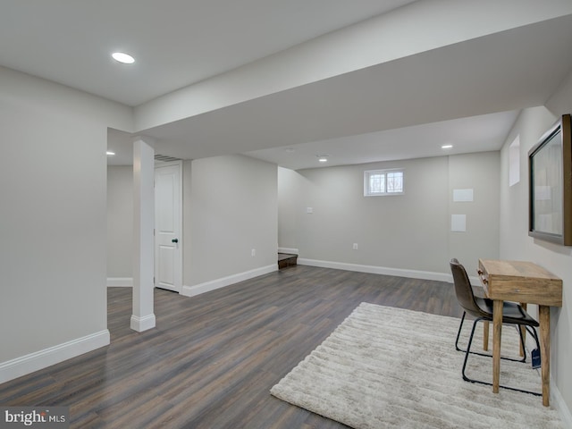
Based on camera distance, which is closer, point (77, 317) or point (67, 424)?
point (67, 424)

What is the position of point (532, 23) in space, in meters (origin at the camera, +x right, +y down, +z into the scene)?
(1.12, -0.87, 1.25)

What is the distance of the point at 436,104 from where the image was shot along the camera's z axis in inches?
83.5

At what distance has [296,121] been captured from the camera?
2.59 metres

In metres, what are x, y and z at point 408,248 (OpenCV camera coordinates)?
(2.57, 0.70, 5.72)

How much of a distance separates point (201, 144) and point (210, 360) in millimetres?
2426

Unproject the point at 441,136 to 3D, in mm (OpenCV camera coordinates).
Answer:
(2273, -1140, 3986)

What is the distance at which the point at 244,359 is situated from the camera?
2.51 m

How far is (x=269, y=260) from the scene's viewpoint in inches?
242

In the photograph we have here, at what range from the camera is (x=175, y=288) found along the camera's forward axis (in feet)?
15.0

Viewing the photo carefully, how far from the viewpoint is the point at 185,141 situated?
3305mm

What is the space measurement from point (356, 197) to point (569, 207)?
4.75 meters

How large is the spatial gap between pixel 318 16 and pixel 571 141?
1.66 m

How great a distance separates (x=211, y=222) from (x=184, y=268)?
0.88m

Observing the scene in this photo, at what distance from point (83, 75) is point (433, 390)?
3774 millimetres

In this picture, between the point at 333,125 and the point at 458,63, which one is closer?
the point at 458,63

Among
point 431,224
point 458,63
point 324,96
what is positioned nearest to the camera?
point 458,63

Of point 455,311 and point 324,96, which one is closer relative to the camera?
point 324,96

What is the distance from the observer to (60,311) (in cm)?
248

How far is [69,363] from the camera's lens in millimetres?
2445

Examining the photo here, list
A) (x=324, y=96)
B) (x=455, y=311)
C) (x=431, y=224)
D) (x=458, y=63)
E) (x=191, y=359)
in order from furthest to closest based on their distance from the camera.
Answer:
(x=431, y=224), (x=455, y=311), (x=191, y=359), (x=324, y=96), (x=458, y=63)

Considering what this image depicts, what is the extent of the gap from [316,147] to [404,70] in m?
3.12

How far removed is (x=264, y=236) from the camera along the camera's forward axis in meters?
5.98
